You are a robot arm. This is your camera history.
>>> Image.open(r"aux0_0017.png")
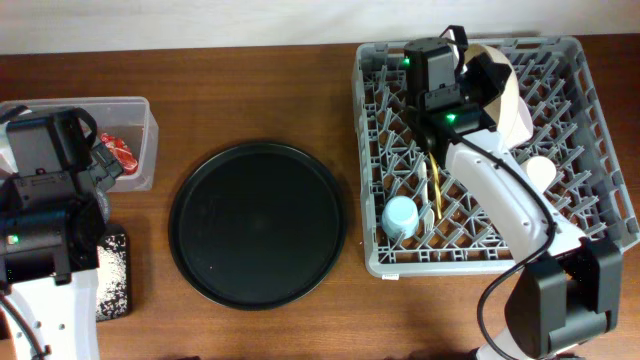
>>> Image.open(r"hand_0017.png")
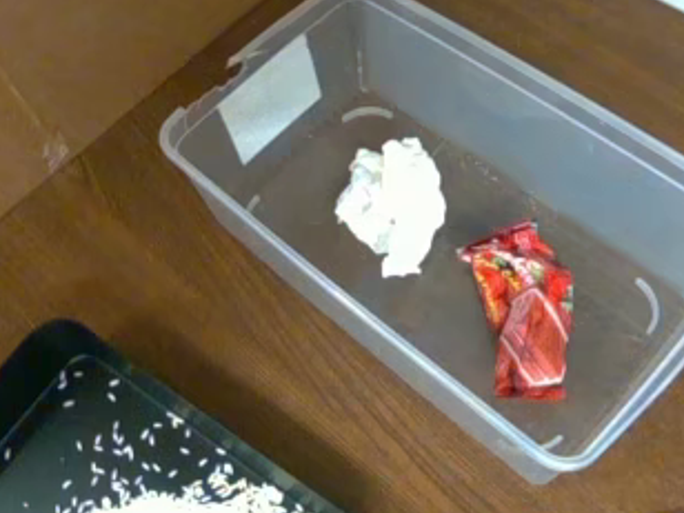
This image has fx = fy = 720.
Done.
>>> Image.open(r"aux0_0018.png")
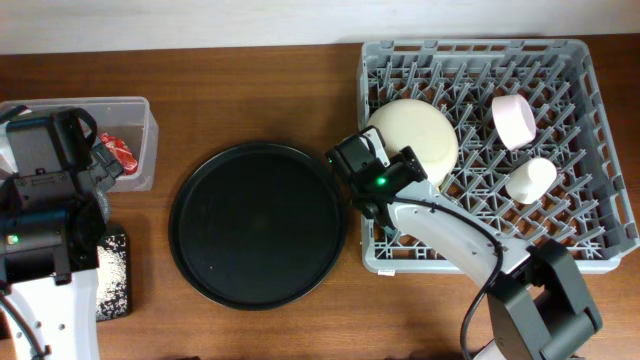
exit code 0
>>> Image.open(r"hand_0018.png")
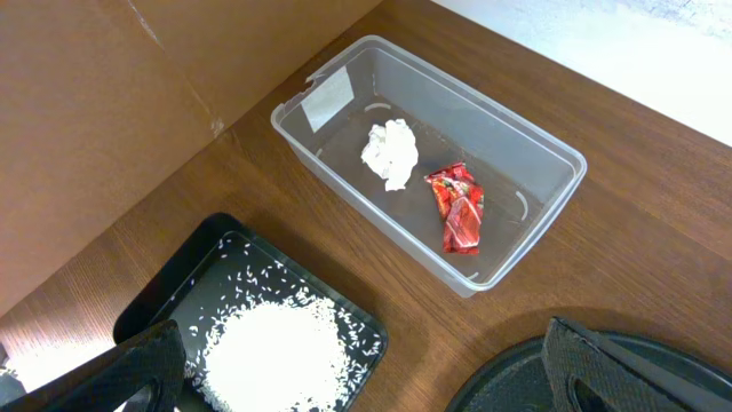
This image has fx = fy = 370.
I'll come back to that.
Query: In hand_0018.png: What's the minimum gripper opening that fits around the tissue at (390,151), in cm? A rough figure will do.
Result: 7 centimeters
